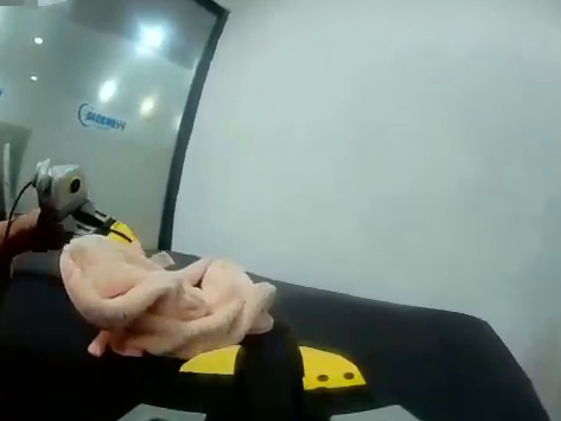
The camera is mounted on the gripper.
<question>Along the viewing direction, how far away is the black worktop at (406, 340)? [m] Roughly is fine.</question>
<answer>0.29 m</answer>
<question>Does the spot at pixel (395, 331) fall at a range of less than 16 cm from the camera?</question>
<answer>no</answer>
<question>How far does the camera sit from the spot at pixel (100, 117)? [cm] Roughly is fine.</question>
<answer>84 cm</answer>
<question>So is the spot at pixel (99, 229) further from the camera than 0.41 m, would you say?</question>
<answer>no</answer>
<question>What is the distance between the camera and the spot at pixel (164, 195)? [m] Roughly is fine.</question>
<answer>1.15 m</answer>
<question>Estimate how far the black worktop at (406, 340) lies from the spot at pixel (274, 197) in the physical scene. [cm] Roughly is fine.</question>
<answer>61 cm</answer>
